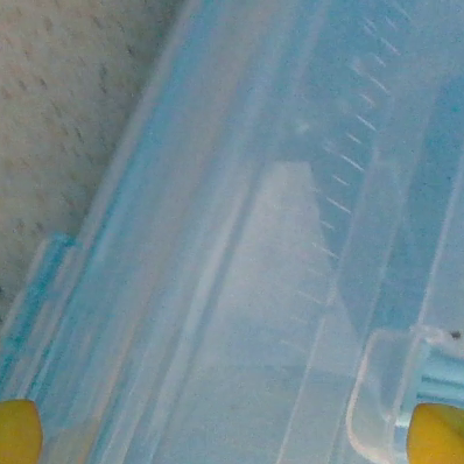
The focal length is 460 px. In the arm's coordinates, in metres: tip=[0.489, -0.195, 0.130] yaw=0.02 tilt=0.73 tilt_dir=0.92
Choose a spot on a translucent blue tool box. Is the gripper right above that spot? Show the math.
Translucent blue tool box: pixel (243, 308)
Where the gripper would land: (94, 356)
Error right in the picture: about 0.075 m
Error up in the picture: about 0.020 m
Picture right, in the arm's axes = (cos(yaw), sin(yaw)) = (cos(0.02), sin(0.02)) = (1.000, 0.020)
Picture up, in the arm's axes = (-sin(yaw), cos(yaw)) = (-0.020, 1.000)
Move = error right * picture right + error up * picture up = 0.075 * (1.000, 0.020) + 0.020 * (-0.020, 1.000) = (0.075, 0.022) m
Goal = tip + move = (0.489, -0.195) + (0.075, 0.022) = (0.564, -0.173) m
Length of the move = sqrt(0.075^2 + 0.022^2) = 0.078 m
Lined up (within 0.02 m)? 0.078 >= 0.02, so no
